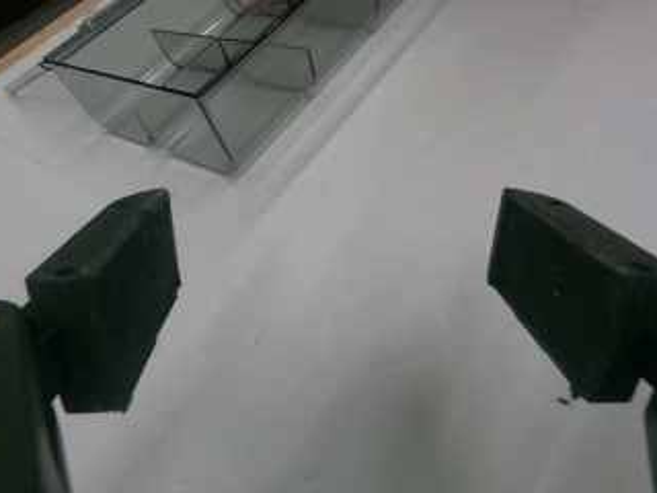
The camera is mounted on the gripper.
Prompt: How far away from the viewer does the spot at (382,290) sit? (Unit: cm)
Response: 15.0 cm.

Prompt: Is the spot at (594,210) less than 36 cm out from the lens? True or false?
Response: True.

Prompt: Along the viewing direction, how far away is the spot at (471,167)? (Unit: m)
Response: The depth is 0.174 m.

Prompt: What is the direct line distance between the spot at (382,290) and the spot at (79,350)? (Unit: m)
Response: Just about 0.098 m.

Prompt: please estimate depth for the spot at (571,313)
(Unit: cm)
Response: Around 8.1 cm.

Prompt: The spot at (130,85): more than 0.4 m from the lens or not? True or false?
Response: False.

